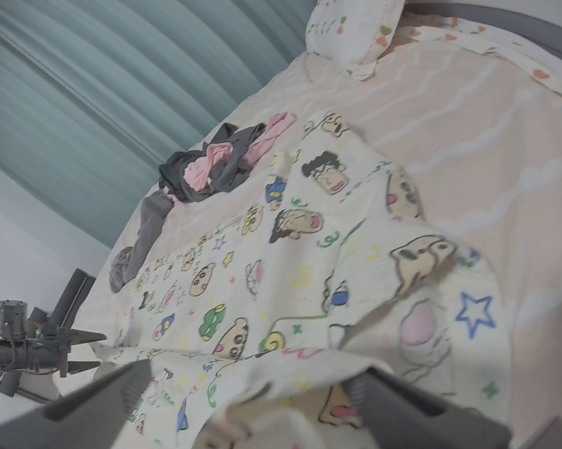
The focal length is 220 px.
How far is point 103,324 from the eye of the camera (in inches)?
18.98

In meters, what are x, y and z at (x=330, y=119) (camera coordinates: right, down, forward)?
(0.064, -0.131, 0.274)

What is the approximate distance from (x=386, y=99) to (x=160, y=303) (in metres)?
0.496

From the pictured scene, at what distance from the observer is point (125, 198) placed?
1831 mm

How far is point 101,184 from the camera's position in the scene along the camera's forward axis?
169.0 cm

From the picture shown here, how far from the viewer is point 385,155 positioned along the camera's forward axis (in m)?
0.242

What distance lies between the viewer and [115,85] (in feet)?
3.818

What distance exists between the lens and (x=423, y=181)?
7.50 inches

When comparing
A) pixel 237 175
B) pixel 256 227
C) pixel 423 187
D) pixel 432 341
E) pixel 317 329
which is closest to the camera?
pixel 432 341

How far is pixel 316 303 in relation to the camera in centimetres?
17.2

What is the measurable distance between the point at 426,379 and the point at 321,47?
0.804 metres

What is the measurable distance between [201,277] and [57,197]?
106.23 inches

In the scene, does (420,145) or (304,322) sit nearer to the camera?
(304,322)

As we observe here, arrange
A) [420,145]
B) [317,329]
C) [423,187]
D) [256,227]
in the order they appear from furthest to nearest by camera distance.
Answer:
[256,227] > [420,145] > [423,187] > [317,329]

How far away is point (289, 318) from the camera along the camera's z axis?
0.539 ft

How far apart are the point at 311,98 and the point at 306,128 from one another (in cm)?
22.6

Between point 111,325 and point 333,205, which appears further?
point 111,325

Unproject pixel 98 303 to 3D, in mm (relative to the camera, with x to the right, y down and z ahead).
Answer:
(-726, 311, 677)

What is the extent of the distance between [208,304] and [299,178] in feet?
0.621

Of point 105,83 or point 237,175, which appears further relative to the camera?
point 105,83

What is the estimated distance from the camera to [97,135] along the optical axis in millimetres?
1380

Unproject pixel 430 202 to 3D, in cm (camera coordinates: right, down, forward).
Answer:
(12.3, -2.0, 17.3)

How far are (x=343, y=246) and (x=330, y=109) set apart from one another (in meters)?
0.309
